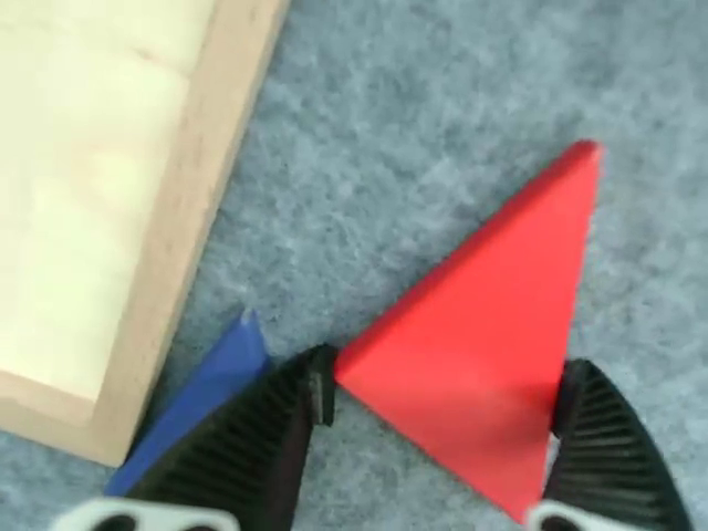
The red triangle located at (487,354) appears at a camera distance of 10.1 cm.
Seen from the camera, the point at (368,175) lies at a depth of 9.9 cm.
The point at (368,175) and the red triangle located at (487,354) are 4.3 cm apart.
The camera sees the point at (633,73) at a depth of 9.0 cm.
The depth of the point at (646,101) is 9.2 cm.
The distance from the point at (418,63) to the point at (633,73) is 3.9 cm.
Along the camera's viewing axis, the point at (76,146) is 9.6 cm out.
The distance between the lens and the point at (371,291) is 10.9 cm.
